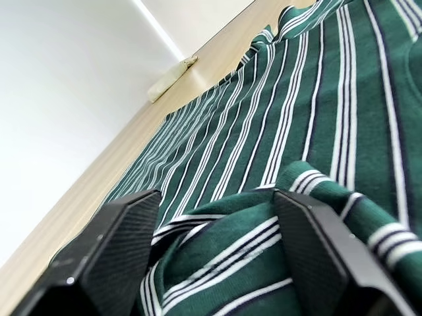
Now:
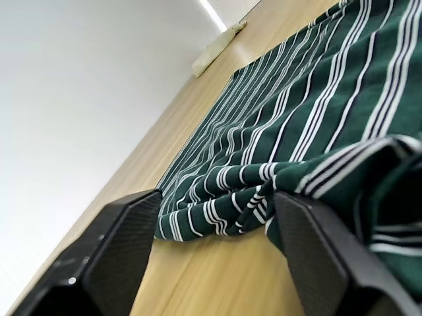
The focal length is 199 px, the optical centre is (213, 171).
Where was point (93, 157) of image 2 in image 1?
[28, 188]
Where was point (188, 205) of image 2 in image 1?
hidden
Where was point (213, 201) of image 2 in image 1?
hidden
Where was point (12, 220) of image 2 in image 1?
out of view
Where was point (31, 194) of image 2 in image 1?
out of view
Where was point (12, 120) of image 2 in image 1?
out of view
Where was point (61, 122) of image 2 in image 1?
out of view
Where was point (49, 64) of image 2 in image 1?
out of view
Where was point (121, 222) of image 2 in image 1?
on the gripper
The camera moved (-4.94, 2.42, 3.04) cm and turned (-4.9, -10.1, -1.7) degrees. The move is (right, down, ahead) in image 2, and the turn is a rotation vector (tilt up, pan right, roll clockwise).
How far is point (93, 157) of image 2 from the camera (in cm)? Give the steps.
Match in image 1: (28, 188)
Lens distortion: small
With the camera's turn undone = (28, 188) rotated by (4.9, 10.1, 1.7) degrees = (85, 166)
Disparity in y = 166 − 157 = 9 px, too small to triangulate
Depth by eye ≈ 60.4 cm
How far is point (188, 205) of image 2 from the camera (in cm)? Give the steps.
Match in image 1: hidden, so can't triangulate
Depth by eye ≈ 18.0 cm
